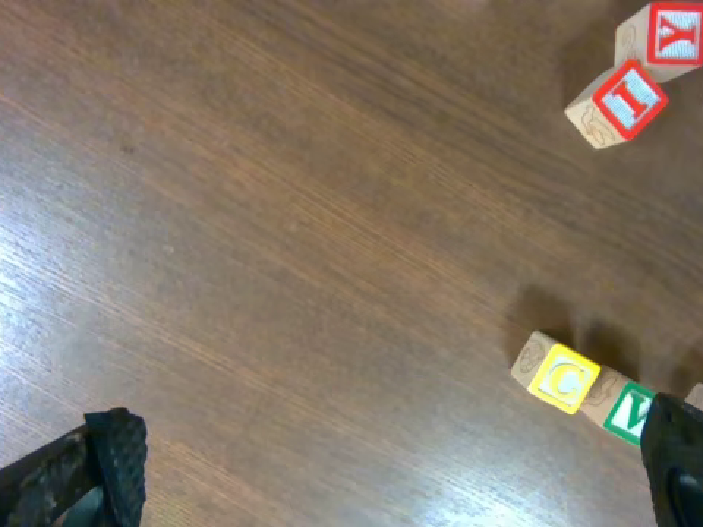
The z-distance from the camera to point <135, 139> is 26.5cm.
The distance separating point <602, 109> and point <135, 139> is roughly 24.6cm.
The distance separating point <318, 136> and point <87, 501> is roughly 21.8cm.
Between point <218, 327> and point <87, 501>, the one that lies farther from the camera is point <218, 327>.
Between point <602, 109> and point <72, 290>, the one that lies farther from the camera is point <72, 290>.
